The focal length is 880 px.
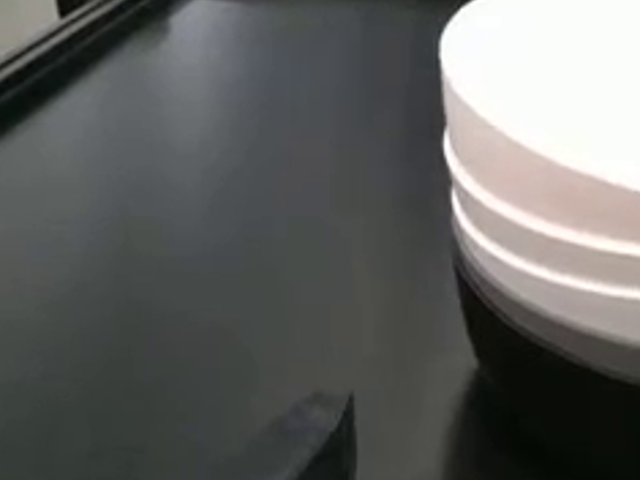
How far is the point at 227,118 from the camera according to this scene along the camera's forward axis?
1.709 feet

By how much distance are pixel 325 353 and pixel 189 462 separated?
0.225 ft

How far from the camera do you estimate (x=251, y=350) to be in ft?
1.124

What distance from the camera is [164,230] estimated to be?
0.421 meters

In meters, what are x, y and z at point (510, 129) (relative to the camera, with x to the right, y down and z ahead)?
(0.050, -0.029, 0.226)

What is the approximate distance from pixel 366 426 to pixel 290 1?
0.467 metres

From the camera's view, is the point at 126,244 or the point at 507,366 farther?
the point at 126,244

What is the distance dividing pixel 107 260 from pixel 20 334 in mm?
54

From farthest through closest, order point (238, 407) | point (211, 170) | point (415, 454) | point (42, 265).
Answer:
point (211, 170)
point (42, 265)
point (238, 407)
point (415, 454)

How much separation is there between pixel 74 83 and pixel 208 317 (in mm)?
264

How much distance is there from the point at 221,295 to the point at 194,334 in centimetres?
2.6

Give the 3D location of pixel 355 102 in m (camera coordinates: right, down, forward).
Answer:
(0.023, -0.082, 0.534)

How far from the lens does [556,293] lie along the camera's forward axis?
0.230m

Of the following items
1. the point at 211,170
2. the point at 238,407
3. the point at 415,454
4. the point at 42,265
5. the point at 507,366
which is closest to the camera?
the point at 507,366

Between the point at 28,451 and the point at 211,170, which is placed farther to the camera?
the point at 211,170

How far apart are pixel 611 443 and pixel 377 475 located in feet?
0.253

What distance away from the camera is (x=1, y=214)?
44.0 centimetres

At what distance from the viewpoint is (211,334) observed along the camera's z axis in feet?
1.157

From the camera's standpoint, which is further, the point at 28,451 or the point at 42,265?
the point at 42,265

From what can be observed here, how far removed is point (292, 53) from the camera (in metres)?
0.607

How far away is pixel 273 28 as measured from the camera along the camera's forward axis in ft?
2.113

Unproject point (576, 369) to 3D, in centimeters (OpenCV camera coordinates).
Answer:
(7.2, 3.6, 23.9)

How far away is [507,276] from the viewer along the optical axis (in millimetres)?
244
